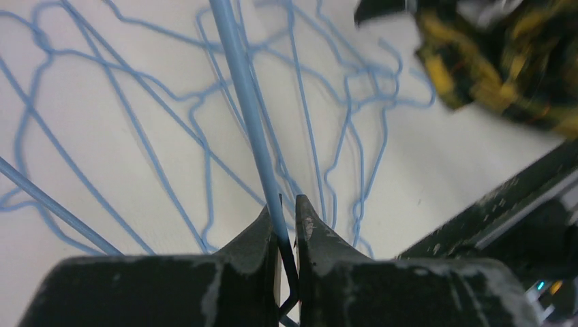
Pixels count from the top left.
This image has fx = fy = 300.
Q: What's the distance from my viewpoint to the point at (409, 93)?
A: The point at (409, 93) is at a depth of 42.4 centimeters.
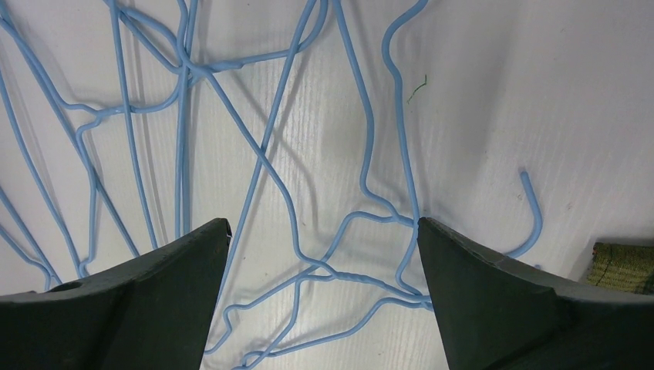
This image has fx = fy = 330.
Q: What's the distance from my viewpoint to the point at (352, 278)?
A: The point at (352, 278) is at a depth of 23.3 centimeters.
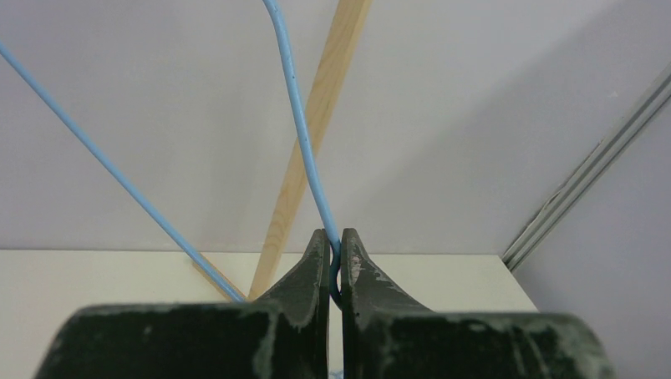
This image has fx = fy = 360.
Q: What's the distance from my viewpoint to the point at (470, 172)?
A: The point at (470, 172) is at a depth of 67.2 centimeters.
